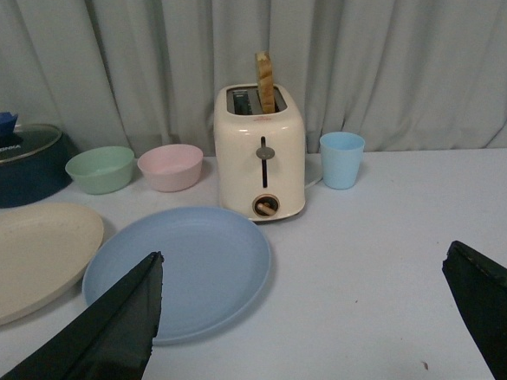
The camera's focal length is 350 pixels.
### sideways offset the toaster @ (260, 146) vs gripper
12 mm to the left

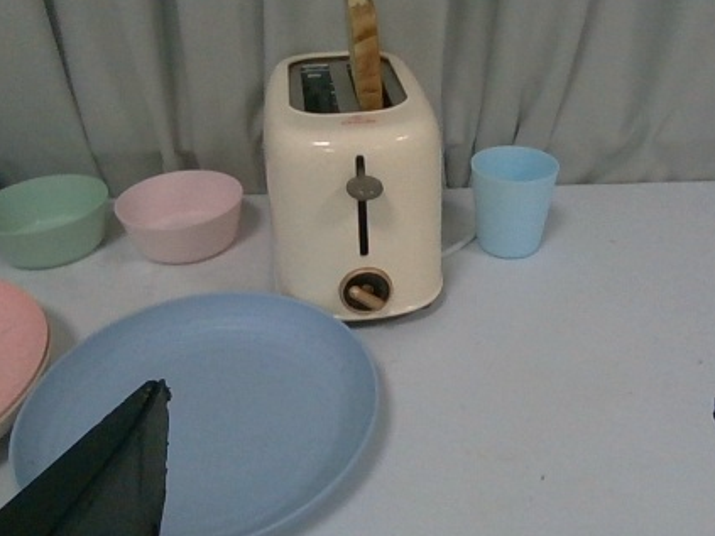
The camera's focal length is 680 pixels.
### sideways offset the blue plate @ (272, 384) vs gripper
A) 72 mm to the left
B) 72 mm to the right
A)

